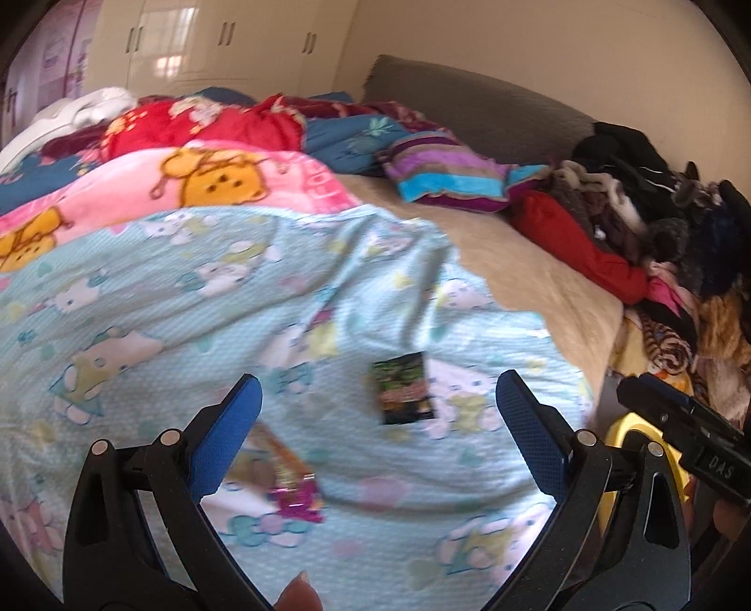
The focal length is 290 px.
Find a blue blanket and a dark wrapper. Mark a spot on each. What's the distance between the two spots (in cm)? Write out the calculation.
Blue blanket: at (188, 292), depth ≈ 26.6 cm
Dark wrapper: at (402, 388), depth ≈ 24.0 cm
Gap across the image ≈ 24.1 cm
Depth gap = 26.6 − 24.0 = 2.6 cm
Straight-line distance = √(gap across the image² + depth gap²) = √(24.1² + 2.6²) = 24.2 cm
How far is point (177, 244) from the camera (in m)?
0.32
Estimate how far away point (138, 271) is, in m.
0.26
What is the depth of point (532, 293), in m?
0.49
